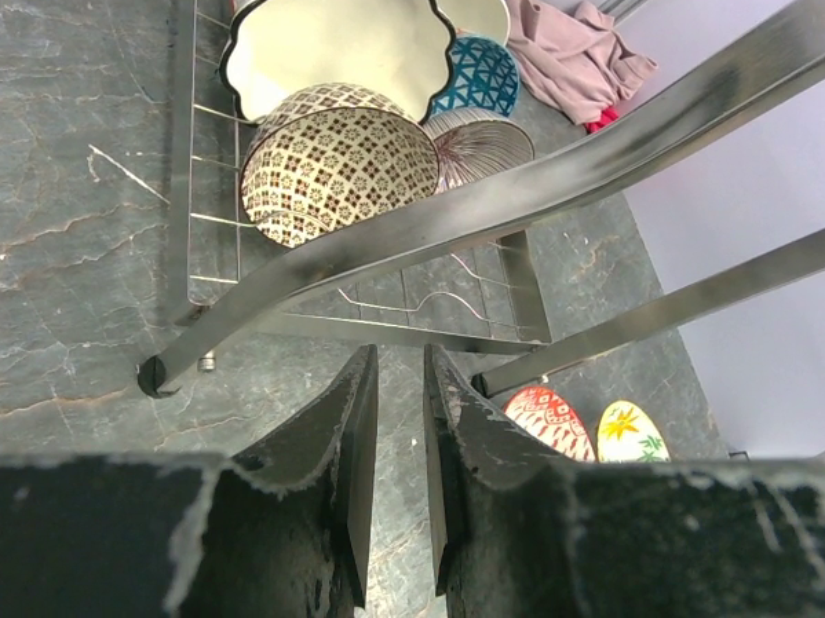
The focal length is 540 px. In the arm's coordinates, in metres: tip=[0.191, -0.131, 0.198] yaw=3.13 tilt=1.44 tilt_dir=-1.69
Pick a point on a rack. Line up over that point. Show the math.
Rack: at (749, 77)
Where the gripper would land: (169, 467)
Error right in the picture ~ 0.040 m
Error up in the picture ~ 0.056 m
Picture right, in the arm's axes = (cos(yaw), sin(yaw)) = (cos(3.13), sin(3.13)) = (-1.000, 0.012)
Picture up, in the arm's axes = (-sin(yaw), cos(yaw)) = (-0.012, -1.000)
Move = error right * picture right + error up * picture up = 0.040 * (-1.000, 0.012) + 0.056 * (-0.012, -1.000) = (-0.041, -0.056) m
New position = tip + move = (0.191, -0.131) + (-0.041, -0.056) = (0.150, -0.187) m
Distance to move = sqrt((-0.041)**2 + (-0.056)**2) = 0.069 m
Lined up to begin with (within 0.02 m)? 0.069 >= 0.02, so no
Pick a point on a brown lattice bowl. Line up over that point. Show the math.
Brown lattice bowl: at (339, 157)
Where the gripper would land: (169, 467)
Error right in the picture ~ 0.030 m
Error up in the picture ~ 0.158 m
Picture right, in the arm's axes = (cos(yaw), sin(yaw)) = (cos(3.13), sin(3.13)) = (-1.000, 0.012)
Picture up, in the arm's axes = (-sin(yaw), cos(yaw)) = (-0.012, -1.000)
Move = error right * picture right + error up * picture up = 0.030 * (-1.000, 0.012) + 0.158 * (-0.012, -1.000) = (-0.032, -0.158) m
New position = tip + move = (0.191, -0.131) + (-0.032, -0.158) = (0.159, -0.289) m
Distance to move = sqrt((-0.032)**2 + (-0.158)**2) = 0.161 m
Lined up to begin with (within 0.02 m)? 0.161 >= 0.02, so no
